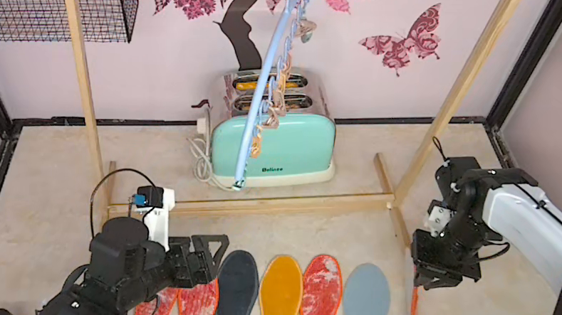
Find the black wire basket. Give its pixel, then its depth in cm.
(1, 12), 107.6 cm
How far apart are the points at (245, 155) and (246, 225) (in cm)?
43.4
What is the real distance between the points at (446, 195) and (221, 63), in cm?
53.2
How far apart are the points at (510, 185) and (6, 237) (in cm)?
90.3
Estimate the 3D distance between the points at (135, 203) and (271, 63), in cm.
26.1
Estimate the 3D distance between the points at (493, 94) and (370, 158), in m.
0.34
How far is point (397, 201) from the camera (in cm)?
105.5
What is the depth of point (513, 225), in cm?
60.9
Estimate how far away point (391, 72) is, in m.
1.19
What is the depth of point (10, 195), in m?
1.12
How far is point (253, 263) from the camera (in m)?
1.00
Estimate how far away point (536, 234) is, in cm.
56.6
